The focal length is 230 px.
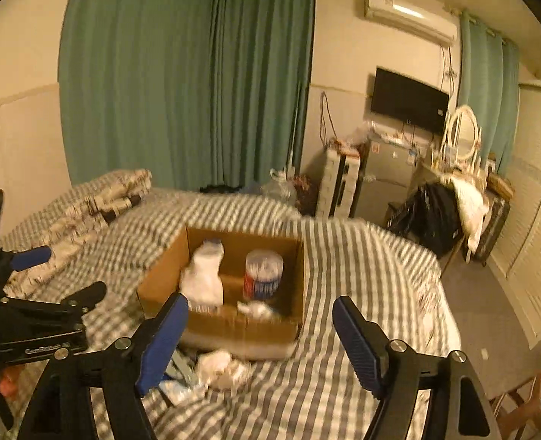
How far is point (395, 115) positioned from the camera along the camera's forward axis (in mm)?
1687

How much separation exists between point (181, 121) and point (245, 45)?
0.997m

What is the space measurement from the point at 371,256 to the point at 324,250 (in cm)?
9.6

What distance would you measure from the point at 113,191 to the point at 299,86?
6.153 ft

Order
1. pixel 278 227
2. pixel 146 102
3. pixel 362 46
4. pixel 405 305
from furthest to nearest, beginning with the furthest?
pixel 362 46
pixel 146 102
pixel 278 227
pixel 405 305

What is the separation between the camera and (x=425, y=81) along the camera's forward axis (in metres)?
1.472

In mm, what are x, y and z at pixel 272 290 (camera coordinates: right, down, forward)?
(3, 111, 359)

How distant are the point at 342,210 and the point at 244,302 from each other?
1570 millimetres

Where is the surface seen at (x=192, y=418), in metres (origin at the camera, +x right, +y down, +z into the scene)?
(-0.090, 0.232, 0.190)

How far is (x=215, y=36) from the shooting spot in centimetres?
167.5

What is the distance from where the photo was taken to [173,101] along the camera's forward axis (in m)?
1.474

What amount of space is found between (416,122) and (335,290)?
1.991 metres

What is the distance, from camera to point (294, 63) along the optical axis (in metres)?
1.782

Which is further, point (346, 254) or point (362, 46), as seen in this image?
point (362, 46)

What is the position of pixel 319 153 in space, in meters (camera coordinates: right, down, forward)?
(0.452, -0.616, 2.072)

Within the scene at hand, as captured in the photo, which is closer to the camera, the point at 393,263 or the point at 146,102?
the point at 393,263

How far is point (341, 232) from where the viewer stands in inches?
17.83

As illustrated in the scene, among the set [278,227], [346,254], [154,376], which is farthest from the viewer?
[278,227]

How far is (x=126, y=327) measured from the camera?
27.3 cm

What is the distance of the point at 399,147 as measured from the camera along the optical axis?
1.539m

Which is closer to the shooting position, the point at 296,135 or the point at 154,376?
the point at 154,376

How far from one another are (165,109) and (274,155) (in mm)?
1154

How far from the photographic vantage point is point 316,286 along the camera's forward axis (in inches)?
16.18
